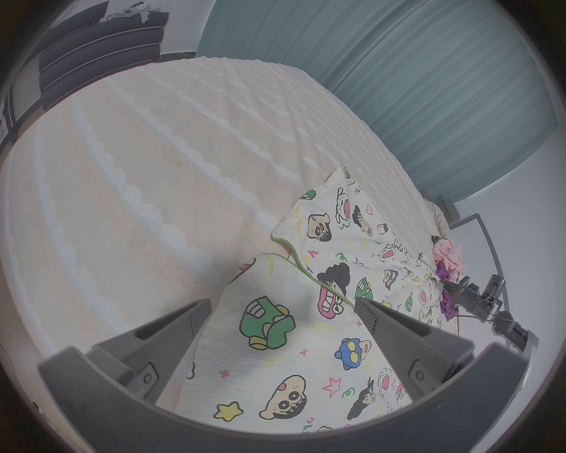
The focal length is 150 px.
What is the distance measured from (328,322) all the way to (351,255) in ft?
0.31

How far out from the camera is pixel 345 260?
7.38 inches

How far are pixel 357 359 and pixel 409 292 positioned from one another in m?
0.22

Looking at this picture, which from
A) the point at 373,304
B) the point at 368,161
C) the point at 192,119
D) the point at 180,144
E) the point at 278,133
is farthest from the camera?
the point at 368,161

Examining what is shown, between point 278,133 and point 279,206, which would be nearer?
point 279,206

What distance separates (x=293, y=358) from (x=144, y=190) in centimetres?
20.4

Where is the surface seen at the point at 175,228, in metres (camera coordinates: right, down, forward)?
(-0.090, 0.002, 0.113)

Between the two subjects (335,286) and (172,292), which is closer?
(172,292)

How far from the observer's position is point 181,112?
0.16 metres

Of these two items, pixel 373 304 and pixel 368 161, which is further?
pixel 368 161

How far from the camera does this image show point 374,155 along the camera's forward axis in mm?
548

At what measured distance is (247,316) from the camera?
11.0 centimetres

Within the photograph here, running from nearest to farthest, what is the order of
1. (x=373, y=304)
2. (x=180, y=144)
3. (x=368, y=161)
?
(x=373, y=304) → (x=180, y=144) → (x=368, y=161)

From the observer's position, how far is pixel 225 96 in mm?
222

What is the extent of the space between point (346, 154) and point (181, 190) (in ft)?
1.29

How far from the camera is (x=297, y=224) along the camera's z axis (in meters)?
0.17

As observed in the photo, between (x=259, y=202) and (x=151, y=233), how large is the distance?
11.0 centimetres

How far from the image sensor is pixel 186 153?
14.4cm

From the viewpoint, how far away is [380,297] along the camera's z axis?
0.20 meters

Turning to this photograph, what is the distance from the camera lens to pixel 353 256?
201 mm

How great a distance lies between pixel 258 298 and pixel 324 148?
0.32 meters

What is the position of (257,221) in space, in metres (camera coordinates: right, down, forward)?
(-0.026, -0.005, 0.155)

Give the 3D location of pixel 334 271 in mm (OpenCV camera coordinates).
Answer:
(62, 54, 173)
